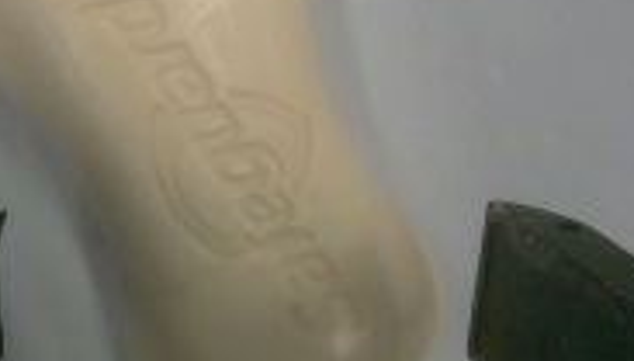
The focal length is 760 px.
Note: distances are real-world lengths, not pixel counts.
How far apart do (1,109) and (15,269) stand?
30 mm

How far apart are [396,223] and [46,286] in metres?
0.064

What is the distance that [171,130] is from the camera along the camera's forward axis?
0.345ft

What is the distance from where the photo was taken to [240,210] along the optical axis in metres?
0.109

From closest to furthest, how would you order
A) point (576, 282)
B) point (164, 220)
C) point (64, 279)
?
point (576, 282) → point (164, 220) → point (64, 279)

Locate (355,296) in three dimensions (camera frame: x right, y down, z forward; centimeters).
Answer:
(0.5, 1.7, 11.6)

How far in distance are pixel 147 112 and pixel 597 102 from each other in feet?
0.309

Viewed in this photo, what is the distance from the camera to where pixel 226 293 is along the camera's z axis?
0.110 meters

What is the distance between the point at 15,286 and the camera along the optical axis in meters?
0.132

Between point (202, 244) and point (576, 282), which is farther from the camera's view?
point (202, 244)

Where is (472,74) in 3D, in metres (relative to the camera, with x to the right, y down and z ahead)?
(0.028, -0.020, 0.151)

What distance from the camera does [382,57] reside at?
0.477 feet

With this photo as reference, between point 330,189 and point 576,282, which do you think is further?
point 330,189

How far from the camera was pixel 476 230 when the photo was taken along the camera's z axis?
156 millimetres

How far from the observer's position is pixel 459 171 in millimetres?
153

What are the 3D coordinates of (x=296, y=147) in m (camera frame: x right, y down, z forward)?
(-0.003, -0.005, 0.111)

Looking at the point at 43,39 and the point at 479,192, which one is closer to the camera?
the point at 43,39

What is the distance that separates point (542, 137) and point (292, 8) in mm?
64

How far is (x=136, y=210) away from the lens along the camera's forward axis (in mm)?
107

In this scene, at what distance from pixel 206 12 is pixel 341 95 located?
4.3cm

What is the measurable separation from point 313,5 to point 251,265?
0.054 meters

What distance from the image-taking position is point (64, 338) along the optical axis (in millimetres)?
136

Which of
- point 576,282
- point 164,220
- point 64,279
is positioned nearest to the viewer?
point 576,282
